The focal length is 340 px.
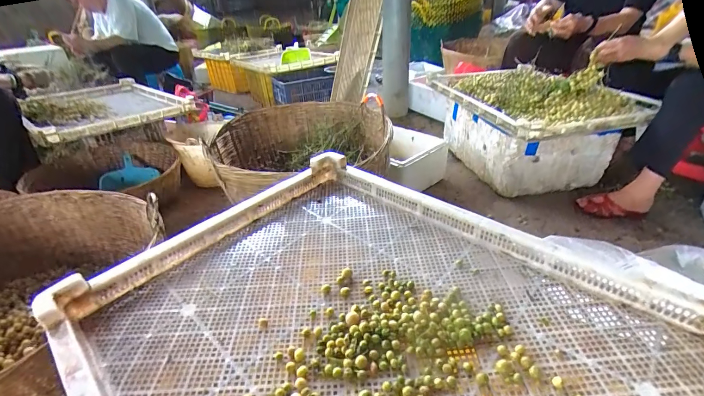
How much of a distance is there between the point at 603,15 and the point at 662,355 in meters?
1.824

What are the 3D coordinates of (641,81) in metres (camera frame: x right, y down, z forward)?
(1.152, -0.465, 1.342)

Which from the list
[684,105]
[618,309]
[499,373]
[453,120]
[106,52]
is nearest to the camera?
[499,373]

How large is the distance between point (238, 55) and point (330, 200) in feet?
6.460

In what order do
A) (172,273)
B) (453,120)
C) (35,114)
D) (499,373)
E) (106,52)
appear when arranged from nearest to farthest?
1. (499,373)
2. (172,273)
3. (35,114)
4. (453,120)
5. (106,52)

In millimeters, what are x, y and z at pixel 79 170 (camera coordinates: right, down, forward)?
(-1153, -118, 1425)

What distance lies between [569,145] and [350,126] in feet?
2.815

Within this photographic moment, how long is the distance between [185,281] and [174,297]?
3.1 centimetres

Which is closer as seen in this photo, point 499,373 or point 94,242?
point 499,373

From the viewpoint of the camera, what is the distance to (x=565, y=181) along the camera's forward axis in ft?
4.666

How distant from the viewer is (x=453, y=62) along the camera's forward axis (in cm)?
254.6

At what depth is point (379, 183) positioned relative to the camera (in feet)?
2.486

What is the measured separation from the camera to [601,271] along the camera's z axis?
19.56 inches

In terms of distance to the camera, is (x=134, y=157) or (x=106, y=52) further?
(x=106, y=52)

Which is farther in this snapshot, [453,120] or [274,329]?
[453,120]

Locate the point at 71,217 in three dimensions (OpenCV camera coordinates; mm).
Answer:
(-747, 51, 899)

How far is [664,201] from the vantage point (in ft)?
4.393

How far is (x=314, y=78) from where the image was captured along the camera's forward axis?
218.1cm

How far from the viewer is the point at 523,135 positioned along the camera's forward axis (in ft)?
3.761

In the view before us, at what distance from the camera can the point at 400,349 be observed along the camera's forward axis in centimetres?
44.8

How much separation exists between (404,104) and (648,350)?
196.3cm

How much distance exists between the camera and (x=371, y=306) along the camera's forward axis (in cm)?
51.0

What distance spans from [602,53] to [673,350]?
127.2 cm
